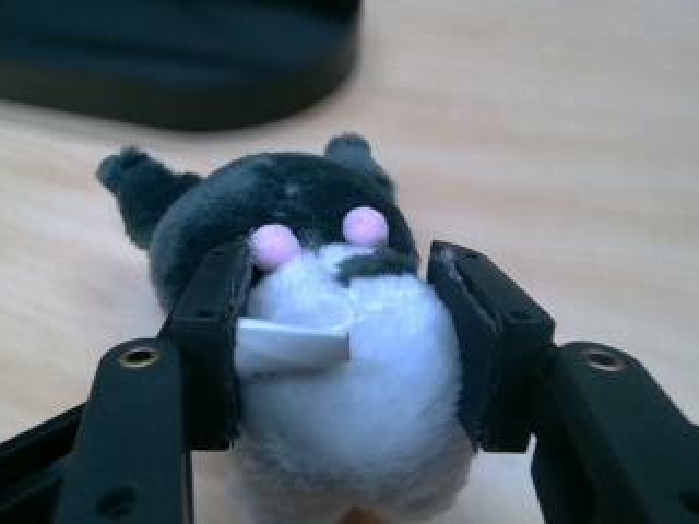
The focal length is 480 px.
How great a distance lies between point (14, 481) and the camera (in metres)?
0.058

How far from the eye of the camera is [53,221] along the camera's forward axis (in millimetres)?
187

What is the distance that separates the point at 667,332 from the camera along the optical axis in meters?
0.165

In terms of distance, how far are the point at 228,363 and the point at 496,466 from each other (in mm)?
96

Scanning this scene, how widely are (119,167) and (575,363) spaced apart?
0.141m

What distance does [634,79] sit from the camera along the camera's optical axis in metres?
0.260

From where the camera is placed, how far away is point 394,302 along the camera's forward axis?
0.086 meters

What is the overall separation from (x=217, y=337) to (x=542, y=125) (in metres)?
0.211

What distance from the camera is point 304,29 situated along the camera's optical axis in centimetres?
28.3

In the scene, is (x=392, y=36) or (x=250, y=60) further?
(x=392, y=36)

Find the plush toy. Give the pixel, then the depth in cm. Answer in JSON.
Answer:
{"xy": [322, 317], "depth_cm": 8.3}

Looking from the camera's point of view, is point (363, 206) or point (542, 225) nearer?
point (363, 206)

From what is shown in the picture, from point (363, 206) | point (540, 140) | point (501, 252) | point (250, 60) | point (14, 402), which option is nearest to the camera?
point (363, 206)

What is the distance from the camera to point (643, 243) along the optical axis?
0.622 feet

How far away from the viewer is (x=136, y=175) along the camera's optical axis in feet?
0.470

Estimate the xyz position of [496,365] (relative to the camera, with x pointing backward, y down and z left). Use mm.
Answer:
(-77, 16, -23)

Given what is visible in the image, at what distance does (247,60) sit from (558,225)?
18.4 cm

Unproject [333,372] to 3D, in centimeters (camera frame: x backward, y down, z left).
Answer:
(-7.9, 1.8, 0.3)
